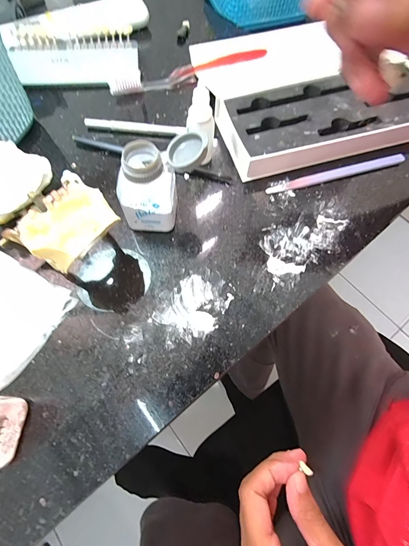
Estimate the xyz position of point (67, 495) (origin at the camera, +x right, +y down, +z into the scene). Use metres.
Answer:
(-0.086, 0.140, 0.171)

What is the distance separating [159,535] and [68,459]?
26.3cm

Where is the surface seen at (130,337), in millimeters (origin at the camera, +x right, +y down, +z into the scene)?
(-57, 49, 211)

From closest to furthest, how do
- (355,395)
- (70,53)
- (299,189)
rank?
(299,189)
(70,53)
(355,395)

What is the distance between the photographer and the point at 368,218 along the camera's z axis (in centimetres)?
25.6

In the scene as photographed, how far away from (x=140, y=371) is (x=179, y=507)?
0.991ft

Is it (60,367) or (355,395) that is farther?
(355,395)

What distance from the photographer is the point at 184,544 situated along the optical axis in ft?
1.083

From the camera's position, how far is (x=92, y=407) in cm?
19.0

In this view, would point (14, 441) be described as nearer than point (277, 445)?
Yes

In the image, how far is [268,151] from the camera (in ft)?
0.838

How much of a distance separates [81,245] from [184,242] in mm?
98

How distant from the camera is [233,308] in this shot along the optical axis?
22.3 centimetres

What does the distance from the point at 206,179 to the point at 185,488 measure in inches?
20.30

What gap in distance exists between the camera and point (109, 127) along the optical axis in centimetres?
28.8

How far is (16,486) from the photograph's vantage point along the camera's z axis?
17.1cm

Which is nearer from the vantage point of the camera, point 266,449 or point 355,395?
point 355,395

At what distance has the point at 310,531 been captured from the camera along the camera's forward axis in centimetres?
18.6

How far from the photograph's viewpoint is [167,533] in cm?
34.2

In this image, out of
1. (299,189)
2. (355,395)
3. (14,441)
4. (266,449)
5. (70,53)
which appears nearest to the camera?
(14,441)

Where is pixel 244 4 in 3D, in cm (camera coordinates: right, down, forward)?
(5.3, -35.2, 37.1)

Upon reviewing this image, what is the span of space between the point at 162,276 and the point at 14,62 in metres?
0.312

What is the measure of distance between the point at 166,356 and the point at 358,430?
32.9 centimetres
